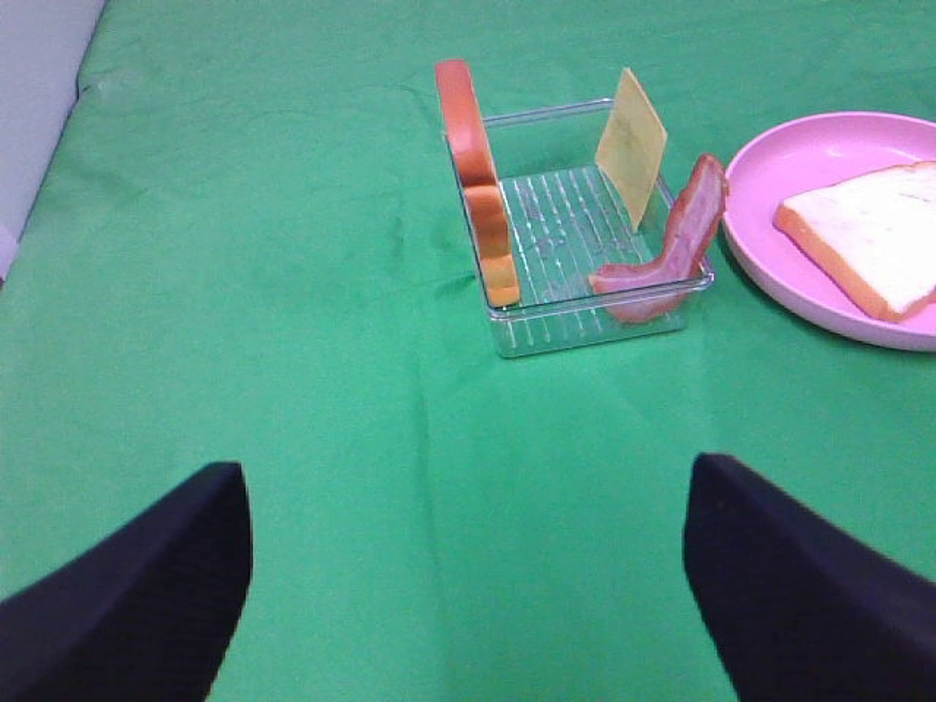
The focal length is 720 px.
Which side would I find the bacon strip seen at 696,212 on relative to my fingers, left or right?
Right.

How far away is the green cloth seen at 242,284 from the hand's fingertips?
42.0 centimetres.

